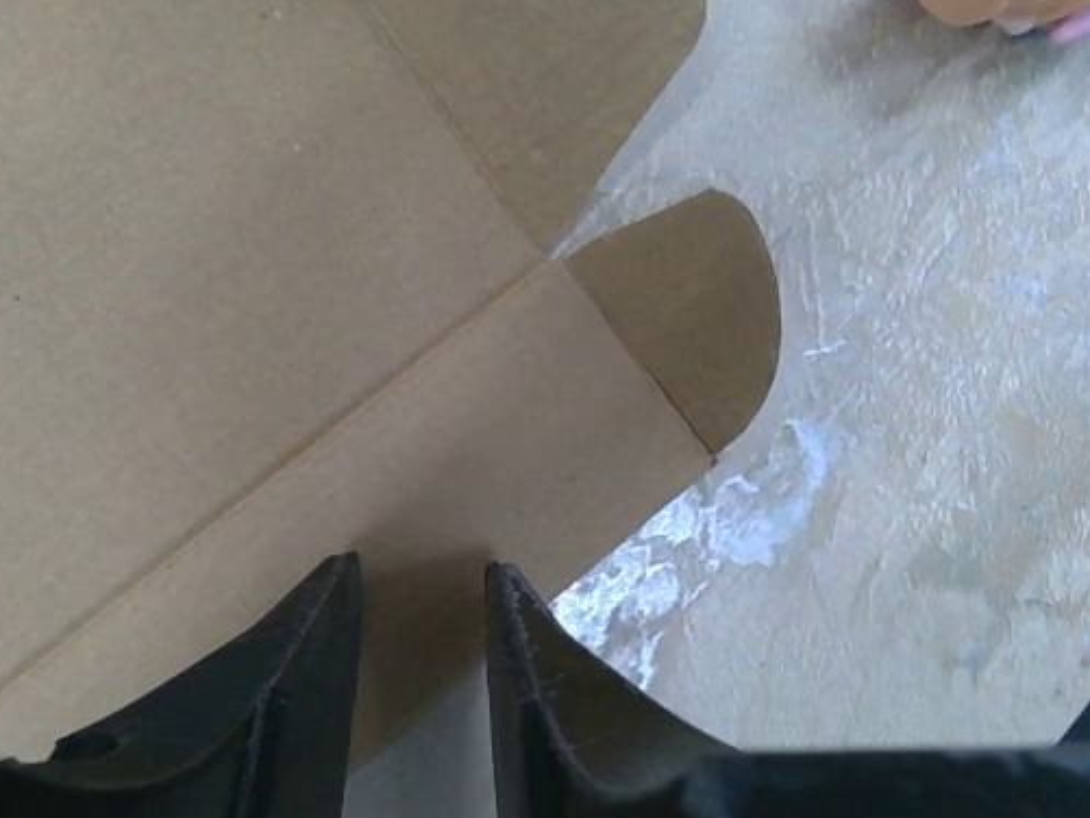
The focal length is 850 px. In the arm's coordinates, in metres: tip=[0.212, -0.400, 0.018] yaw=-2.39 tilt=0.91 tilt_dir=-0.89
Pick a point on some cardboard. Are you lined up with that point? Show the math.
Cardboard: pixel (166, 301)
Where the gripper would land if it went straight down: (420, 577)
Offset right in the image ~ -0.045 m
Offset up in the image ~ 0.047 m
Image right, in the arm's axes = (cos(yaw), sin(yaw)) = (cos(-2.39), sin(-2.39)) = (-0.731, -0.683)
Image up, in the arm's axes = (-sin(yaw), cos(yaw)) = (0.683, -0.731)
Move = offset right * image right + offset up * image up = -0.045 * (-0.731, -0.683) + 0.047 * (0.683, -0.731) = (0.065, -0.004) m
New position = tip + move = (0.212, -0.400) + (0.065, -0.004) = (0.277, -0.404) m
Distance to move = sqrt(0.065**2 + (-0.004)**2) = 0.065 m
Lined up (within 0.02 m)? 0.065 >= 0.02, so no
